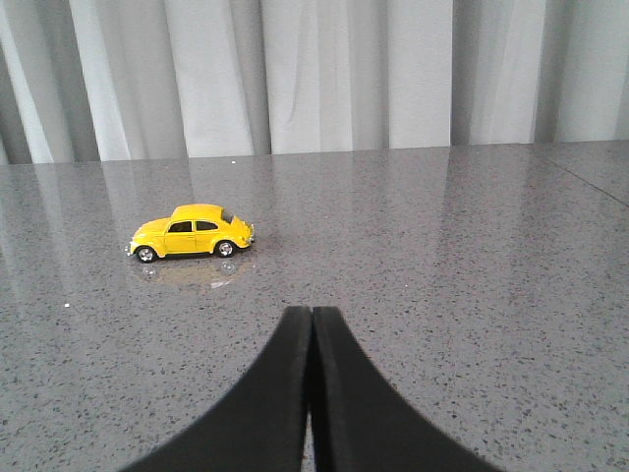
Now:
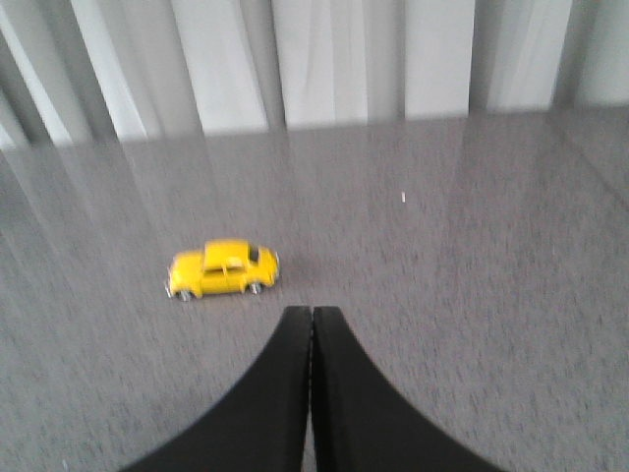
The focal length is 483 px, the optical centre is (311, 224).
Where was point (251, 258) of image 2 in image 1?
[224, 218]
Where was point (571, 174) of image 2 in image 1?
[558, 181]
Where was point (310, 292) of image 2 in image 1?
[286, 258]
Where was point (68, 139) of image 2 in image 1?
[50, 158]
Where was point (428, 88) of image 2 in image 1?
[411, 118]
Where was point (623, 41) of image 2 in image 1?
[594, 77]
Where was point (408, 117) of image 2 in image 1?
[392, 146]
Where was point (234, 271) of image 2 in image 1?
[204, 227]
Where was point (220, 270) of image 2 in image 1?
[188, 224]
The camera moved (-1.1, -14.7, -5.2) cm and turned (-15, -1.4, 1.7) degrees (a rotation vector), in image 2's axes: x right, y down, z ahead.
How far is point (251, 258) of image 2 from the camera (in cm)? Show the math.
In image 1: (224, 218)
Lens distortion: small
Corrected for the turn = (224, 218) rotated by (15, 1.4, -1.7) degrees = (231, 91)
Shift in y = 91 − 258 = -167 px
Pixels from centre = 91 − 224 = -133 px
Depth = (focal length × move down − pixels from centre × move ahead) / shift = (483 × (-14.7) − (-133) × (-5.2)) / (-167) = (-7100.1 − 691.6) / (-167) = -7791.7 / (-167) = 46.7 cm
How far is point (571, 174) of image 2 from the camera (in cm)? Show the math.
In image 1: (558, 181)
Lens distortion: small
Corrected for the turn = (558, 181) rotated by (15, 1.4, -1.7) degrees = (586, 38)
Shift in y = 38 − 174 = -136 px
Pixels from centre = 38 − 224 = -186 px
Depth = (focal length × move down − pixels from centre × move ahead) / shift = (483 × (-14.7) − (-186) × (-5.2)) / (-136) = (-7100.1 − 967.2) / (-136) = -8067.3 / (-136) = 59.3 cm
